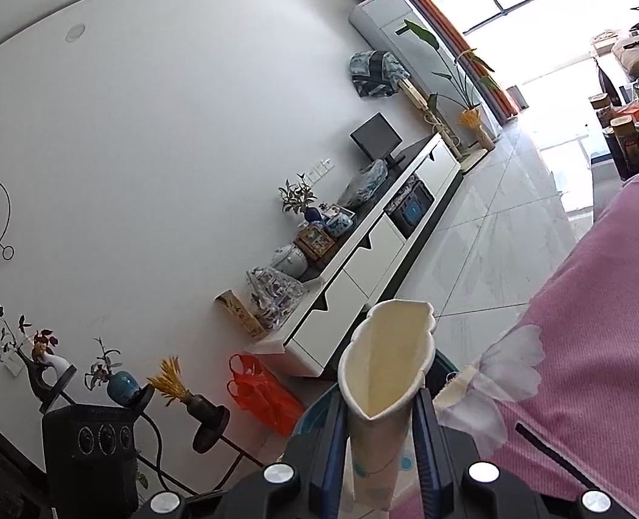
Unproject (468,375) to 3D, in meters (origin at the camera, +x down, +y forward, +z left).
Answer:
(0.075, 0.224, -0.098)

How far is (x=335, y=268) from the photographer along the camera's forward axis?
1824 millimetres

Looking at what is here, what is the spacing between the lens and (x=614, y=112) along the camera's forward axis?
80.2 cm

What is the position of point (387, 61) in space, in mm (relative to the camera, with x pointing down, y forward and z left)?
(-1605, 2666, -472)

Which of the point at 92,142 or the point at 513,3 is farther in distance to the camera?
the point at 513,3

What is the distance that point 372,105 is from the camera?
2760mm

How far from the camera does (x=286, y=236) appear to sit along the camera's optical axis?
2126mm

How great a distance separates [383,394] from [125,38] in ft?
8.37

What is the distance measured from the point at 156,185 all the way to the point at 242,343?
3.074 ft

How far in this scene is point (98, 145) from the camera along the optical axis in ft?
5.47

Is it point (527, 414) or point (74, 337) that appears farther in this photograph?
point (74, 337)

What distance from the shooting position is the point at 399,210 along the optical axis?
212.3 cm

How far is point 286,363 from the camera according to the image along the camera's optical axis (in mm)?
1685

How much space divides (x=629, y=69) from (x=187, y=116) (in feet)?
7.84

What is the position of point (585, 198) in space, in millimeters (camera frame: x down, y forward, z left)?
(-341, 1438, -1237)

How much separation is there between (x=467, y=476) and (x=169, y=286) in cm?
184.0

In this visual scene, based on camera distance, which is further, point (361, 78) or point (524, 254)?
point (361, 78)

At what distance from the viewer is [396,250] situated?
6.677 feet

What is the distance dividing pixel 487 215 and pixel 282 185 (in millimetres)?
1190

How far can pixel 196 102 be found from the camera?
2.00 metres

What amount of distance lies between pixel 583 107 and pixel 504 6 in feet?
6.60

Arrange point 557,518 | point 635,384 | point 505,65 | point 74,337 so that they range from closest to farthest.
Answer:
point 557,518 → point 635,384 → point 74,337 → point 505,65

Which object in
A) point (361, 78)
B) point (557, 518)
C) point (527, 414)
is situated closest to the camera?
point (557, 518)
